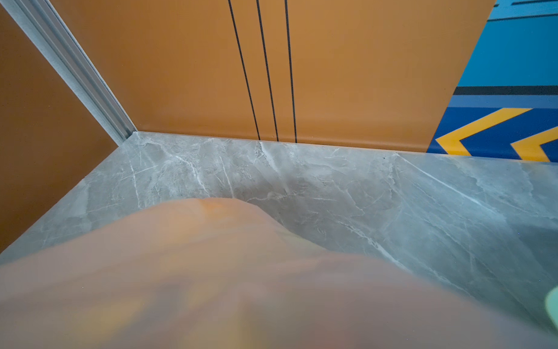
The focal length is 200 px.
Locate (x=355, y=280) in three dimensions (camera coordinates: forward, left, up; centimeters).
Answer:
(19.0, -6.8, -8.9)

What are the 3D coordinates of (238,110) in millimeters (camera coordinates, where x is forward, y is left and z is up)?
(364, 74, 109)

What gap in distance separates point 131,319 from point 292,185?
0.212 meters

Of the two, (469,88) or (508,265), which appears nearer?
(508,265)

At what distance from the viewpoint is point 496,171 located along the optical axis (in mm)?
265

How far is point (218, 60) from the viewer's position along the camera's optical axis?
1.011 feet

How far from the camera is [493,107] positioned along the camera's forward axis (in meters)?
0.263

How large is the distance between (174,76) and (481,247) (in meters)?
0.466

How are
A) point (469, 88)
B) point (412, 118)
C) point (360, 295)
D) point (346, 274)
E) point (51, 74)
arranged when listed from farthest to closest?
point (51, 74), point (412, 118), point (469, 88), point (346, 274), point (360, 295)

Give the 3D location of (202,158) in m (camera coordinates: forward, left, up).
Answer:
(0.352, 0.135, 0.027)

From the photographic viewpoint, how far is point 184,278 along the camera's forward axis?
0.198 meters

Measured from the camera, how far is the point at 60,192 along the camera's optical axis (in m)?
0.378

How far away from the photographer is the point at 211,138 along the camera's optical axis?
1.274ft

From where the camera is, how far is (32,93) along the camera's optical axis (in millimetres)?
327

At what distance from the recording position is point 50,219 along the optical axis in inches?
11.92

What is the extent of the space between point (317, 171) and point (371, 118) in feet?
0.374

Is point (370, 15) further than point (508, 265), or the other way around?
point (370, 15)

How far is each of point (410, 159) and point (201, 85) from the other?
34.6 cm

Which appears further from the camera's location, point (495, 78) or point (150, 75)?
point (150, 75)

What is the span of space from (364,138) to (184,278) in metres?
0.311

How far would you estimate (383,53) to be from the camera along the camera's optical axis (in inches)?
9.88

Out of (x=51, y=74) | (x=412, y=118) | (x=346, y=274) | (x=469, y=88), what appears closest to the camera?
(x=346, y=274)

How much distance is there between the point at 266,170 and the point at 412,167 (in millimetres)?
201
